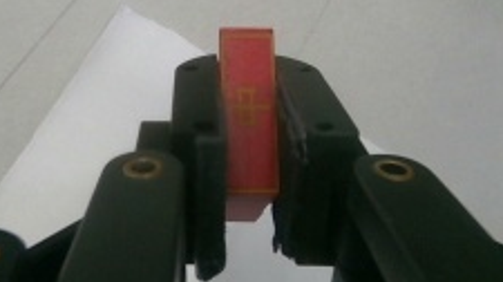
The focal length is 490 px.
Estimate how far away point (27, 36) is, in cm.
19.2
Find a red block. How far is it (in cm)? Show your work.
Location: (249, 83)
Opposite edges: (245, 29), (253, 219)
Span in the image = √((253 - 245)² + (219 - 29)²) = 190 px
Real span ≈ 4.3 cm
Depth = focal length · real span / span in the image = 490 · 4.3 / 190 = 11.1 cm
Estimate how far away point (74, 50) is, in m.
0.193
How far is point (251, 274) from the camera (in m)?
0.169
